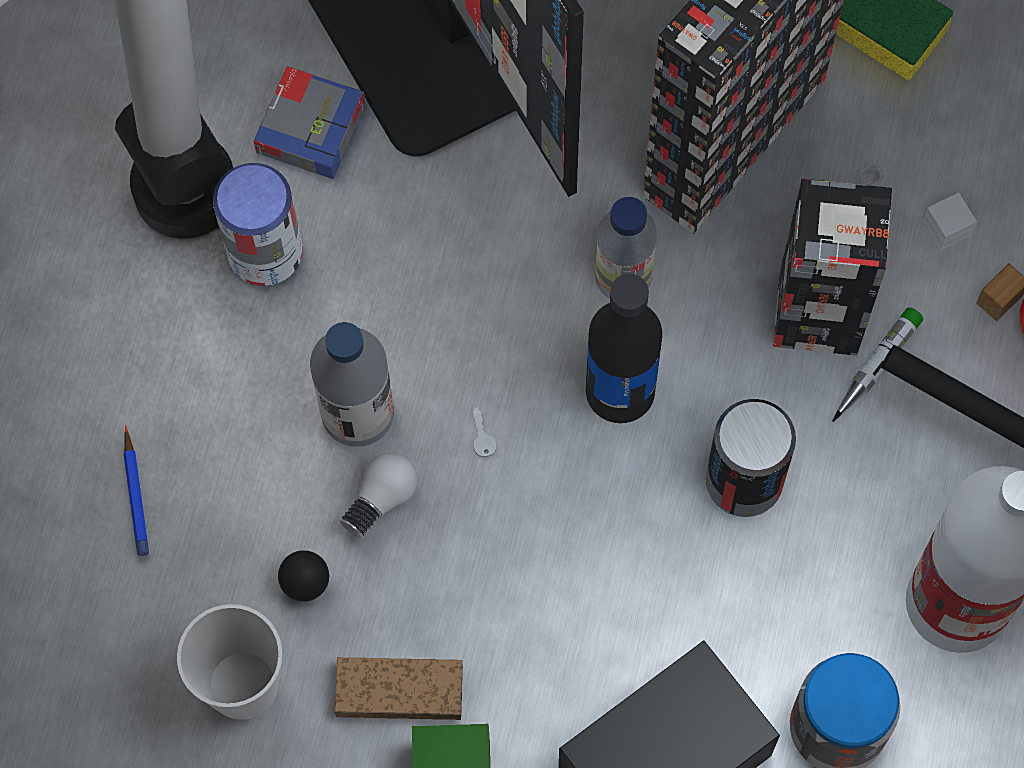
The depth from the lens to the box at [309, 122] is 2.35m.
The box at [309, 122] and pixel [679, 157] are 0.35m apart.
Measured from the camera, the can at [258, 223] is 2.21m away.
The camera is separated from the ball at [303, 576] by 2.19m.
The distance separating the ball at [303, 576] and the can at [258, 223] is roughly 0.30m.
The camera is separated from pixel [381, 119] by 2.36m.
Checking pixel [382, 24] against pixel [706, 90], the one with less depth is pixel [706, 90].
